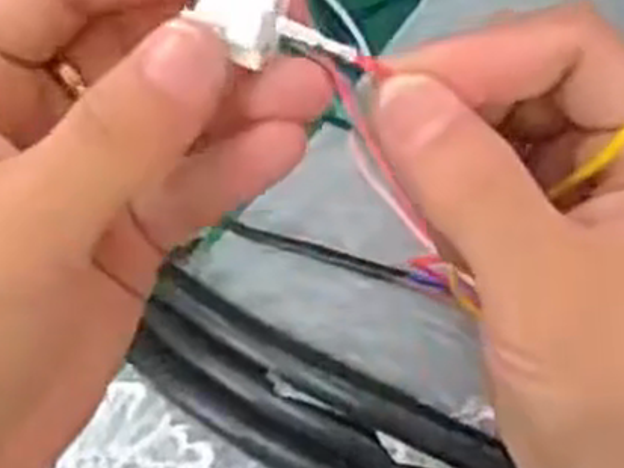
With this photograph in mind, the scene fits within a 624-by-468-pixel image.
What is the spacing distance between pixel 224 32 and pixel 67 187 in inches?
1.63

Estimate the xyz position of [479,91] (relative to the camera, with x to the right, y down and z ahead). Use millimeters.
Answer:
(34, -29, 227)

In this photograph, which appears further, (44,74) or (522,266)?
(44,74)

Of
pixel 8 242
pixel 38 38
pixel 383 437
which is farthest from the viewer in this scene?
pixel 383 437

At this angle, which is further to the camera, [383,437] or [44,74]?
[383,437]

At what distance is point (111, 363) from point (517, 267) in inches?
3.69

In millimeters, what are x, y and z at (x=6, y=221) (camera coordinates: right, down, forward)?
(-55, -2, 213)

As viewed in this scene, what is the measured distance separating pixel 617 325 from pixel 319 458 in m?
0.174

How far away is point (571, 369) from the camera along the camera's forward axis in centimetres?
22.0

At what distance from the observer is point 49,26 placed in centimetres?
23.7

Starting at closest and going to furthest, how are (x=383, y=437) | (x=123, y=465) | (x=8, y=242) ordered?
(x=8, y=242)
(x=383, y=437)
(x=123, y=465)

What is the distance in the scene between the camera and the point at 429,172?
0.712 feet

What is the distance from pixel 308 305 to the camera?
0.387 meters

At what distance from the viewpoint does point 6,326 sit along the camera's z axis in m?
0.219

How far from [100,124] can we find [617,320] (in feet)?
0.346

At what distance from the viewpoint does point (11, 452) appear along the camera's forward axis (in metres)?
0.237

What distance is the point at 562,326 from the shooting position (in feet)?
0.714

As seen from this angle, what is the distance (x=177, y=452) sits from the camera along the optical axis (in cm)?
39.7

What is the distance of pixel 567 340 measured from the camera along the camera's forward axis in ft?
0.716

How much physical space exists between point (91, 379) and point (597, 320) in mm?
109

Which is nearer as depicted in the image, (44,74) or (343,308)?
(44,74)

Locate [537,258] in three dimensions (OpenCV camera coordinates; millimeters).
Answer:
(43, 5, 216)

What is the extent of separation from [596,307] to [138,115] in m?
0.095
